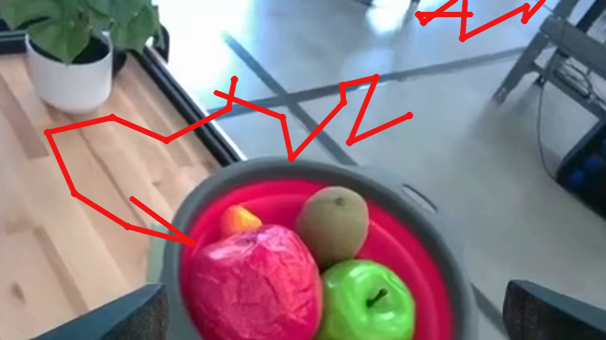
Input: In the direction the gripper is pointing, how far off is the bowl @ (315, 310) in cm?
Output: 12.7 centimetres
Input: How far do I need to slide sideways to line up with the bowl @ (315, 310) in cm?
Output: 0.6 centimetres to the left
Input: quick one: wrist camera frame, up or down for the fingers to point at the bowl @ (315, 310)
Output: down
